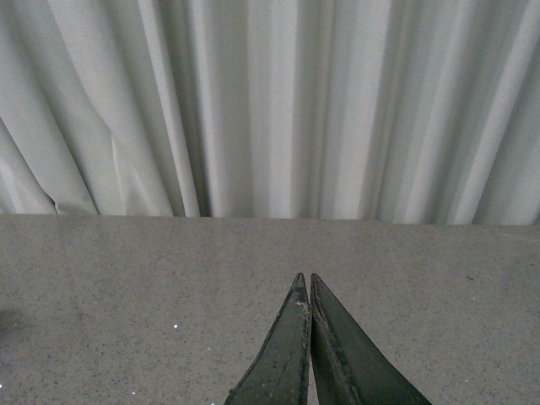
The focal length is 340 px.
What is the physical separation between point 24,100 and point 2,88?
0.102ft

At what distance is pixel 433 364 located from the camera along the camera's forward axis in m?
0.39

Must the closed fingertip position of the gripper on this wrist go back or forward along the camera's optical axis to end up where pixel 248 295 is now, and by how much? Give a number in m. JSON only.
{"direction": "forward", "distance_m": 0.388}

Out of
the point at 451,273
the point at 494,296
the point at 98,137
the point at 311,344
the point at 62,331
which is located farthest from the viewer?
the point at 98,137

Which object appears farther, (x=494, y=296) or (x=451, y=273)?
(x=451, y=273)

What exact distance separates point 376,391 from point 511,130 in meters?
0.69

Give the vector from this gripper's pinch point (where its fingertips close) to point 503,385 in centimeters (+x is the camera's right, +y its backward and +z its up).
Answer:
(25.1, -27.0, -17.6)

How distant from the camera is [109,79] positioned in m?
0.52

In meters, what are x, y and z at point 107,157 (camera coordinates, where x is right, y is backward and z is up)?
(-0.312, -0.641, 0.094)

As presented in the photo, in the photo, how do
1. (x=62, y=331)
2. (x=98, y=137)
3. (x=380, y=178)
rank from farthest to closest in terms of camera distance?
(x=380, y=178)
(x=98, y=137)
(x=62, y=331)

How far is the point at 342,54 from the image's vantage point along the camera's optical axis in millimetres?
552

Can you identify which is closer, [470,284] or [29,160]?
[470,284]

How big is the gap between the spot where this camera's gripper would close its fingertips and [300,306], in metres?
0.02

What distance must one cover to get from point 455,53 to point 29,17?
2.148 feet

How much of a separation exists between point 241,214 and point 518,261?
1.669ft

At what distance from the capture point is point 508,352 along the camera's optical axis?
1.331 ft

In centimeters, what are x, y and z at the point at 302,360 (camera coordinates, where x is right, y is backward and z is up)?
(0.6, -6.6, -3.1)

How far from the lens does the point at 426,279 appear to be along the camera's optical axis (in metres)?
0.52

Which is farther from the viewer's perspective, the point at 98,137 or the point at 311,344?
the point at 98,137

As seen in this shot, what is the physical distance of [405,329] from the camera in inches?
17.13

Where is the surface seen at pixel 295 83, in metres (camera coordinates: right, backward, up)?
(0.041, -0.543, 0.199)

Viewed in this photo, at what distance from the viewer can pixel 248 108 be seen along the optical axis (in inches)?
24.26

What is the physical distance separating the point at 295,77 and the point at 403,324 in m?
0.40

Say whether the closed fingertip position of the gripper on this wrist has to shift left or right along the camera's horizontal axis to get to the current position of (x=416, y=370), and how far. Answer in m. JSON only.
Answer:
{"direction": "right", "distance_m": 0.161}

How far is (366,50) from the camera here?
0.52m

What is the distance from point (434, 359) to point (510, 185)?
425mm

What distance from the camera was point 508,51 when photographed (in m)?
0.50
